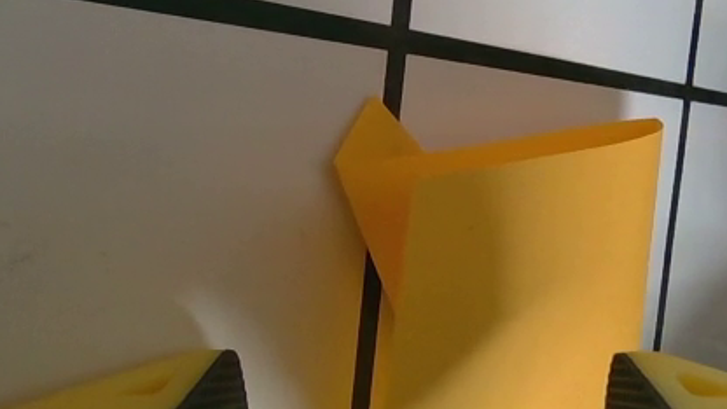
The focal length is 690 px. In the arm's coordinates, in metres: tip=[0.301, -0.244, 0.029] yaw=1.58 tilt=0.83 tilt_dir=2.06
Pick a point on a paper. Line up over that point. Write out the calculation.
Paper: at (516, 285)
Spot straight below the gripper: (409, 373)
Gap right in the image ~ 0.022 m
Gap up in the image ~ 0.008 m
Image right, in the arm's axes = (cos(yaw), sin(yaw)) = (cos(1.58), sin(1.58)) = (-0.009, 1.000)
Image up, in the arm's axes = (-sin(yaw), cos(yaw)) = (-1.000, -0.009)
Move = gap right * image right + gap up * image up = 0.022 * (-0.009, 1.000) + 0.008 * (-1.000, -0.009) = (-0.008, 0.022) m
Target = tip + move = (0.301, -0.244) + (-0.008, 0.022) = (0.293, -0.222) m
Distance to move = sqrt((-0.008)**2 + 0.022**2) = 0.023 m
Lined up already (within 0.02 m)? 0.023 >= 0.02, so no
